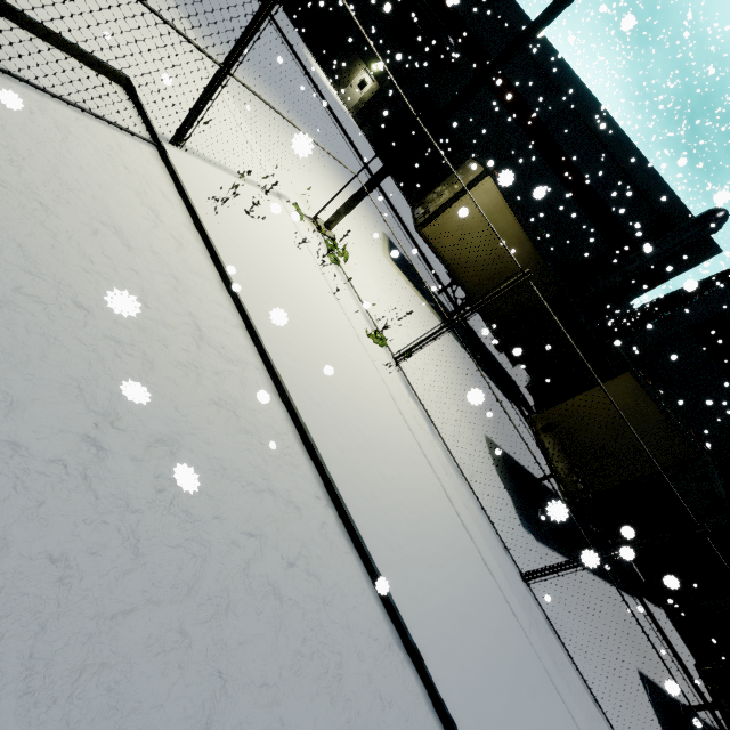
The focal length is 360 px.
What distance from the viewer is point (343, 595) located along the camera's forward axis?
356cm

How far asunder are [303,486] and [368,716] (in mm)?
2001

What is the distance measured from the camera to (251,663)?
2.63m

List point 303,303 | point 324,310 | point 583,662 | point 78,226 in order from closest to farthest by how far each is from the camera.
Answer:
point 78,226
point 303,303
point 324,310
point 583,662

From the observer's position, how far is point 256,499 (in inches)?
133

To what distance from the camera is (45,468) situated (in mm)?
2301

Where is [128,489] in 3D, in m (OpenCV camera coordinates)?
(-1.69, 0.89, 2.60)

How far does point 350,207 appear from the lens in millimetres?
8430

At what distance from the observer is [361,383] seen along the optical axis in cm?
581

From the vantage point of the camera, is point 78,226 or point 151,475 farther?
point 78,226

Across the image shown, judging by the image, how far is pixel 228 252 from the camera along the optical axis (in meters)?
4.88

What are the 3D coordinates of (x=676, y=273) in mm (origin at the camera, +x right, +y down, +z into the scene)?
(15878, -4674, 18578)

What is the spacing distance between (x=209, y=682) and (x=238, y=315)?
11.6 feet

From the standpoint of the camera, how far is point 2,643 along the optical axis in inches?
71.6

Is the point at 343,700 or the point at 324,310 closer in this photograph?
the point at 343,700

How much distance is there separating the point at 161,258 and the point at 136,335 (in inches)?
47.5

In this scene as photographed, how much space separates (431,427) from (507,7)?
27022 millimetres

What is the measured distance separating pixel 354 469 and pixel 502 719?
3.28 m

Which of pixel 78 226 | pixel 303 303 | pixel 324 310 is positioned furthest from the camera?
pixel 324 310

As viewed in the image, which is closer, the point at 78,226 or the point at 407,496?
the point at 78,226

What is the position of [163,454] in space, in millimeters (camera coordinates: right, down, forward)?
(-1623, 722, 2943)

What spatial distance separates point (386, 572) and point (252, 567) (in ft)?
5.33

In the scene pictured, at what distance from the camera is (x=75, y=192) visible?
3645mm
